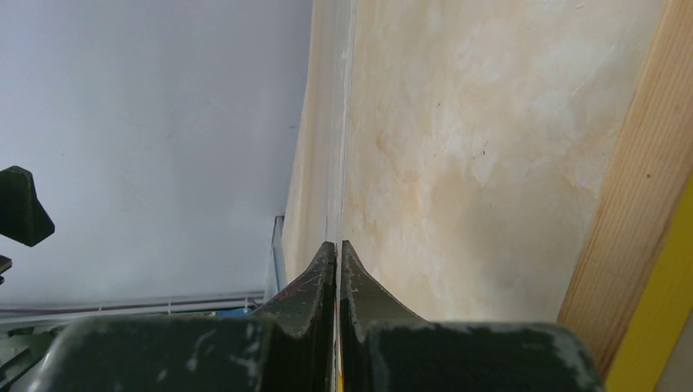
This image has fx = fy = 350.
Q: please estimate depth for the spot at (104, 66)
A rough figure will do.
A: It's roughly 17in from the lens.
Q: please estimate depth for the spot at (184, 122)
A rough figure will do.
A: It's roughly 20in from the lens.
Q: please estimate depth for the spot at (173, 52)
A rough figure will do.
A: It's roughly 18in from the lens.
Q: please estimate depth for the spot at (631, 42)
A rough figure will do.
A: It's roughly 4in from the lens.
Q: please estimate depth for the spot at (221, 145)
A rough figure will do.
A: It's roughly 22in from the lens.
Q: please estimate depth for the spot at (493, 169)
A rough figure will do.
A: It's roughly 5in from the lens.
